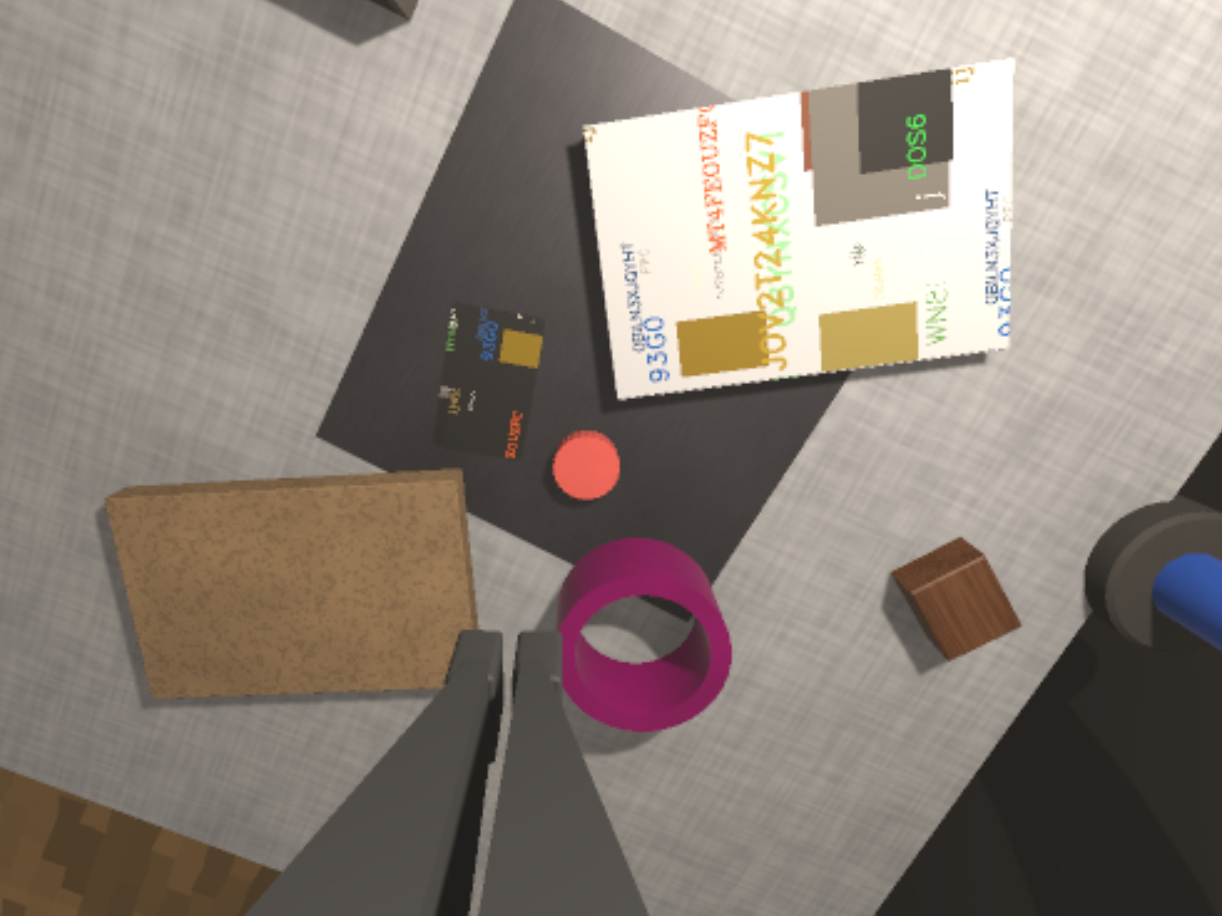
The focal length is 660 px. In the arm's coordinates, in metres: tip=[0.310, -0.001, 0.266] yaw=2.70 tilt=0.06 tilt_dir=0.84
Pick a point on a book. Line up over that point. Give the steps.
Book: at (807, 230)
Going straight down, the gripper lands at: (555, 386)
Error right in the image ≈ 0.131 m
Error up in the image ≈ 0.088 m
Image right, in the arm's axes = (cos(yaw), sin(yaw)) = (cos(2.70), sin(2.70)) = (-0.904, 0.427)
Image up, in the arm's axes = (-sin(yaw), cos(yaw)) = (-0.427, -0.904)
Move = error right × image right + error up × image up = 0.131 × (-0.904, 0.427) + 0.088 × (-0.427, -0.904) = (-0.156, -0.024) m
New position = tip + move = (0.310, -0.001) + (-0.156, -0.024) = (0.154, -0.025) m
Distance to move = √((-0.156)² + (-0.024)²) = 0.158 m
Lined up to begin with (within 0.02 m)? 0.158 ≥ 0.02, so no
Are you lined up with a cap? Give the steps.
Cap: at (586, 464)
Going straight down, the gripper lands at: (555, 386)
Error right in the image ≈ 0.018 m
Error up in the image ≈ -0.043 m
Image right, in the arm's axes = (cos(yaw), sin(yaw)) = (cos(2.70), sin(2.70)) = (-0.904, 0.427)
Image up, in the arm's axes = (-sin(yaw), cos(yaw)) = (-0.427, -0.904)
Move = error right × image right + error up × image up = 0.018 × (-0.904, 0.427) + (-0.043) × (-0.427, -0.904) = (0.002, 0.047) m
New position = tip + move = (0.310, -0.001) + (0.002, 0.047) = (0.312, 0.046) m
Distance to move = √(0.002² + 0.047²) = 0.047 m
Lined up (within 0.02 m)? 0.047 ≥ 0.02, so no
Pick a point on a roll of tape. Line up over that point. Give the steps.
Roll of tape: at (655, 680)
Going straight down, the gripper lands at: (555, 386)
Error right in the image ≈ 0.064 m
Error up in the image ≈ -0.180 m
Image right, in the arm's axes = (cos(yaw), sin(yaw)) = (cos(2.70), sin(2.70)) = (-0.904, 0.427)
Image up, in the arm's axes = (-sin(yaw), cos(yaw)) = (-0.427, -0.904)
Move = error right × image right + error up × image up = 0.064 × (-0.904, 0.427) + (-0.180) × (-0.427, -0.904) = (0.019, 0.190) m
New position = tip + move = (0.310, -0.001) + (0.019, 0.190) = (0.329, 0.189) m
Distance to move = √(0.019² + 0.190²) = 0.191 m
Lined up to begin with (within 0.02 m)? 0.191 ≥ 0.02, so no
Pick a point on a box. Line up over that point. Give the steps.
Box: at (297, 581)
Going straight down, the gripper lands at: (555, 386)
Error right in the image ≈ -0.154 m
Error up in the image ≈ -0.117 m
Image right, in the arm's axes = (cos(yaw), sin(yaw)) = (cos(2.70), sin(2.70)) = (-0.904, 0.427)
Image up, in the arm's axes = (-sin(yaw), cos(yaw)) = (-0.427, -0.904)
Move = error right × image right + error up × image up = -0.154 × (-0.904, 0.427) + (-0.117) × (-0.427, -0.904) = (0.189, 0.040) m
New position = tip + move = (0.310, -0.001) + (0.189, 0.040) = (0.499, 0.039) m
Distance to move = √(0.189² + 0.040²) = 0.193 m
Lined up to begin with (within 0.02 m)? 0.193 ≥ 0.02, so no
